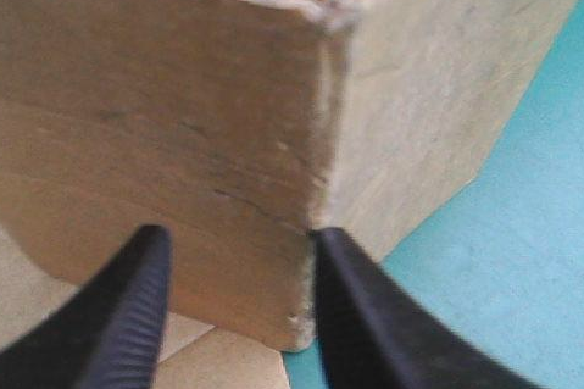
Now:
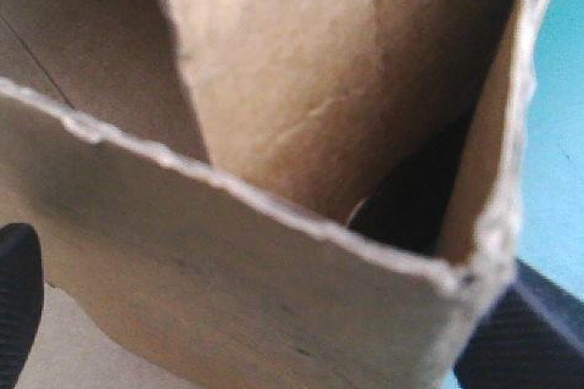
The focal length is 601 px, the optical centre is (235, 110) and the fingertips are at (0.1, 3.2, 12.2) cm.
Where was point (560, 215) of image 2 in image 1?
[571, 209]
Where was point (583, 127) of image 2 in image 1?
out of view
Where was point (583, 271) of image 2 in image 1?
out of view
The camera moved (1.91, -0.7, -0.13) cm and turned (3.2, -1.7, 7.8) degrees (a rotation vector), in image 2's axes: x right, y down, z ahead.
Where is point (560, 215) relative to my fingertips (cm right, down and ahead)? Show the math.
Match in image 1: (571, 209)
Lens distortion: small
With the camera's turn undone = (571, 209) rotated by (-3.2, 1.7, -7.8) degrees = (611, 197)
Shift in x = 611 - 560 = 51 px
Pixels from centre = 611 - 235 = 376 px
Depth = (focal length * move right - pixels from centre * move ahead) / shift = (601 * 1.91 - 376 * (-0.13)) / 51 = (1147.91 - (-48.88)) / 51 = 1196.79 / 51 = 23.5 cm
Right of the camera ~ 12.6 cm
Down from the camera ~ 4.0 cm
From the fingertips = (right, down, depth) - fingertips = (12.6, 4.0, 23.5) - (0.1, 3.2, 12.2) = (12.5, 0.8, 11.3) cm
If I closed now, would that point be between the fingertips? no
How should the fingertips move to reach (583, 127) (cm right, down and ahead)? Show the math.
Match in image 1: out of view, so can't triangulate
Estimated depth ~ 25.5 cm
Right of the camera ~ 14.6 cm
Down from the camera ~ 0.7 cm
From the fingertips = (right, down, depth) - fingertips = (14.6, 0.7, 25.5) - (0.1, 3.2, 12.2) = (14.5, -2.5, 13.3) cm
If I closed now, would that point be between the fingertips? no
